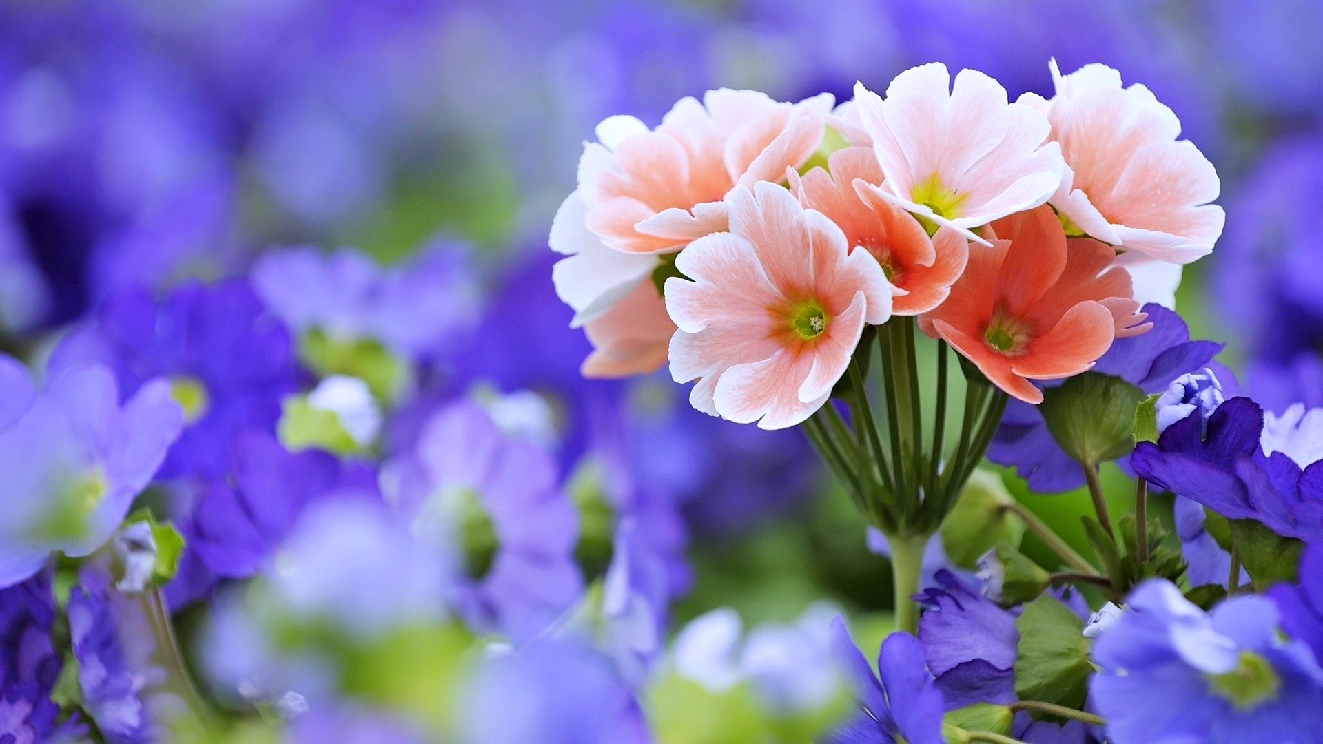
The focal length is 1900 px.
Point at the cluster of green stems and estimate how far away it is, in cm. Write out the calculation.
Position in the image: (905, 445)
Opposite edges: (903, 318), (908, 630)
Size in pixels = √((908 − 903)² + (630 − 318)²) = 312 px
Real size ≈ 4.5 cm
Distance from the camera = focal length × real size / size in pixels = 1900 × 4.5 / 312 = 27.4 cm
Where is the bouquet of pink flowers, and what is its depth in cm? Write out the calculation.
Position in the image: (884, 264)
Opposite edges: (556, 285), (1212, 242)
Size in pixels = √((1212 − 556)² + (285 − 242)²) = 657 px
Real size ≈ 8.9 cm
Distance from the camera = focal length × real size / size in pixels = 1900 × 8.9 / 657 = 25.7 cm
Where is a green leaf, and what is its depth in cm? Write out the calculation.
Position in the image: (1051, 654)
Opposite edges: (1044, 594), (1058, 703)
Size in pixels = √((1058 − 1044)² + (703 − 594)²) = 110 px
Real size ≈ 1.5 cm
Distance from the camera = focal length × real size / size in pixels = 1900 × 1.5 / 110 = 25.9 cm
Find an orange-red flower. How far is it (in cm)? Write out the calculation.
Position in the image: (1036, 304)
Opposite edges: (930, 335), (1129, 277)
Size in pixels = √((1129 − 930)² + (335 − 277)²) = 207 px
Real size ≈ 2.8 cm
Distance from the camera = focal length × real size / size in pixels = 1900 × 2.8 / 207 = 25.7 cm
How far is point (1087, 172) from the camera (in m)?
0.260
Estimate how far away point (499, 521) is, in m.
0.348
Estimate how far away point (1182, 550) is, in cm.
27.3
